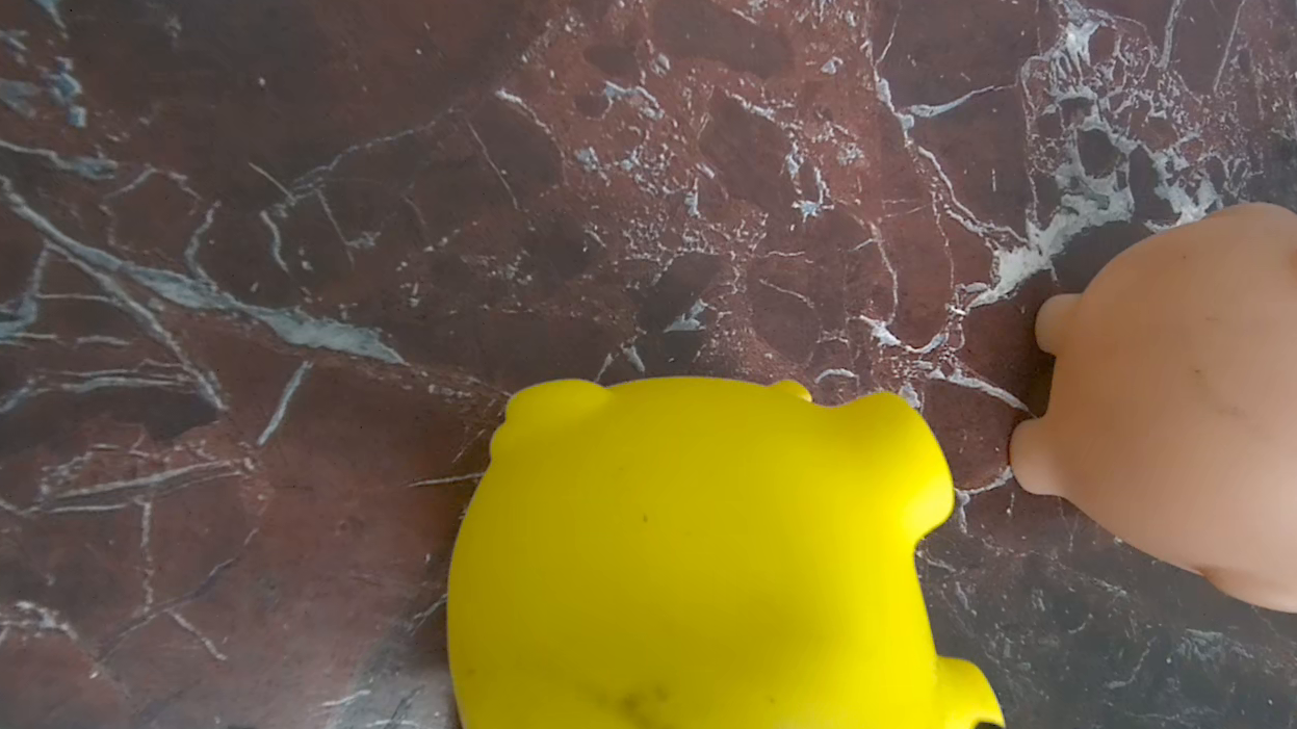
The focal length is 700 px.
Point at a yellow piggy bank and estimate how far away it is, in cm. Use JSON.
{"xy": [695, 601], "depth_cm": 11.8}
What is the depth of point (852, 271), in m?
0.25
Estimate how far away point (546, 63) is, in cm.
20.6
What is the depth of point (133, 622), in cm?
16.1
